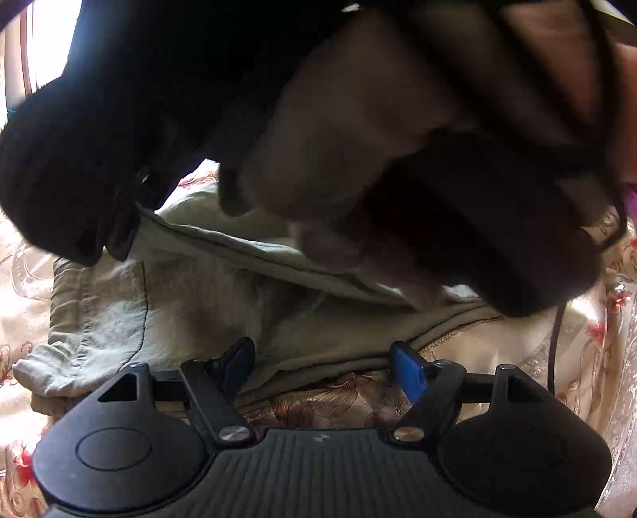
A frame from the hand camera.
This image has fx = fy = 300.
**Question:** Please determine how far apart the pants near (168, 303) and the spot at (348, 290) are.
**Answer:** 12.4 centimeters.

**Question:** Which would the camera see as farther away: the pants near (168, 303) or the spot at (153, 468)?
**Answer:** The pants near (168, 303).

**Question:** Find the distance between the spot at (75, 349) and the camera.
**Answer:** 16.5 centimeters.

**Question:** Say the depth of the spot at (272, 354).
**Answer:** 14.6 centimeters.

